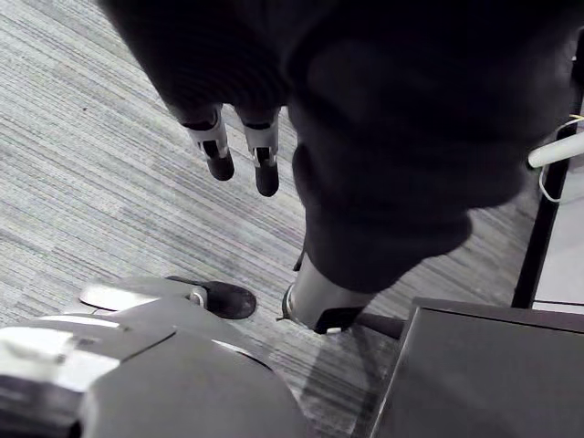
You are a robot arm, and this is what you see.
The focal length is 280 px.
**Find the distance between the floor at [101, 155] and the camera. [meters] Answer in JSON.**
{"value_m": 0.523}

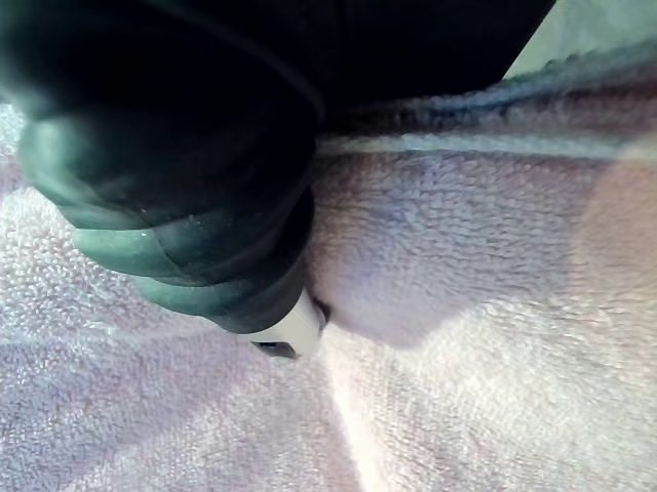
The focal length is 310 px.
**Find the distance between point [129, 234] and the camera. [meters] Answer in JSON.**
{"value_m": 0.063}

